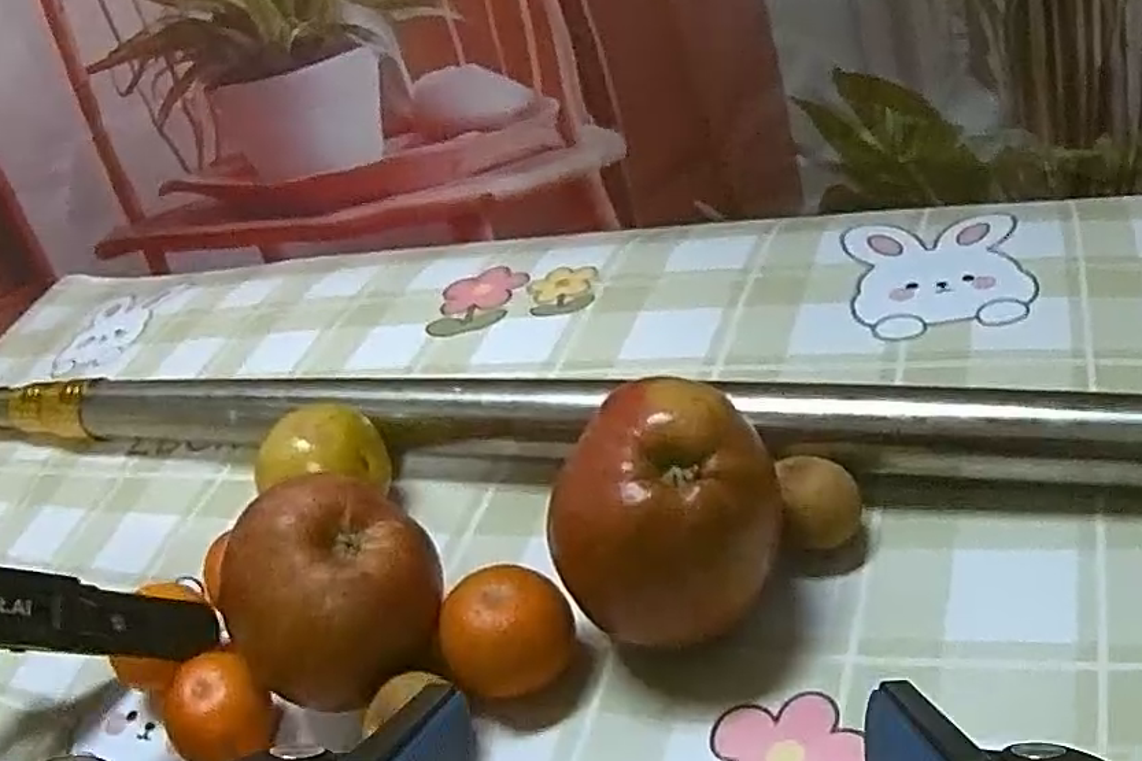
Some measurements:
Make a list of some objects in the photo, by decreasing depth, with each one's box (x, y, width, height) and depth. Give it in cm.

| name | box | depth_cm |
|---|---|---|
| yellow fruit | [255, 403, 137, 89] | 34.0 |
| yellow fruit | [776, 455, 86, 96] | 29.4 |
| red apple | [218, 473, 225, 239] | 26.5 |
| red apple | [547, 377, 234, 272] | 25.4 |

